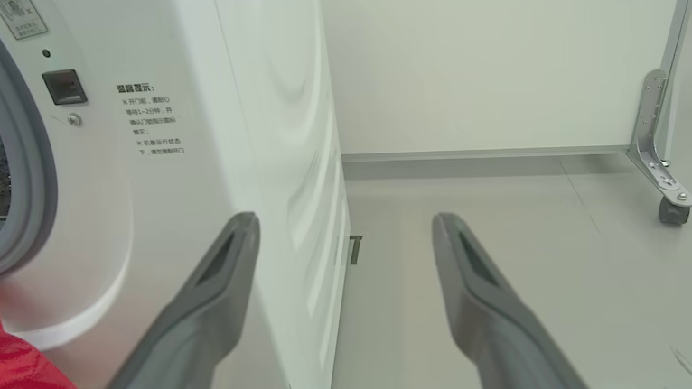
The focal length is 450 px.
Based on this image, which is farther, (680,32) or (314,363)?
(680,32)

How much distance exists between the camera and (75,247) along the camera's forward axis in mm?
353

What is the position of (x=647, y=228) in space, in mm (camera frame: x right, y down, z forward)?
(559, 64, 836)

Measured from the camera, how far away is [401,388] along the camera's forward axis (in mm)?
603

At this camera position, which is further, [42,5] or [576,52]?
[576,52]

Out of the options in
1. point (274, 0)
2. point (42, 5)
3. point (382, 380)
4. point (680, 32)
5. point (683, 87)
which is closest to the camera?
point (42, 5)

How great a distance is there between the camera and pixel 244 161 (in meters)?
0.319

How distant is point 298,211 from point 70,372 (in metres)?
0.280

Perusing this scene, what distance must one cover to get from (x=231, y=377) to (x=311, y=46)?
41.9 cm

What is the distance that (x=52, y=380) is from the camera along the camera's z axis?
363 mm

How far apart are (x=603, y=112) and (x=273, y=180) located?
0.788m

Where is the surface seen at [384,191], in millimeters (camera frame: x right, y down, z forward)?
(85, -8, 1050)

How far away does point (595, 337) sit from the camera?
25.45 inches

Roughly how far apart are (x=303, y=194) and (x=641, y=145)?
789 mm

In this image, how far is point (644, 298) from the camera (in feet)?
2.291

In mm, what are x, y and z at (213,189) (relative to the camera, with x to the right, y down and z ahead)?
(-89, -4, 290)

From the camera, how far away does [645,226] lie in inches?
33.12

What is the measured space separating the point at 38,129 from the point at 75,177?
4.0 centimetres

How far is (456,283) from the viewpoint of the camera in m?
0.095

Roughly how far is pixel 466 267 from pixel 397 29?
0.835 metres

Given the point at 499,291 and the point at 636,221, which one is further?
the point at 636,221

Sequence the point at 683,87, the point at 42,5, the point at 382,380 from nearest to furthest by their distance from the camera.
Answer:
the point at 42,5
the point at 382,380
the point at 683,87

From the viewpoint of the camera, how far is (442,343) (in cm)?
66.2
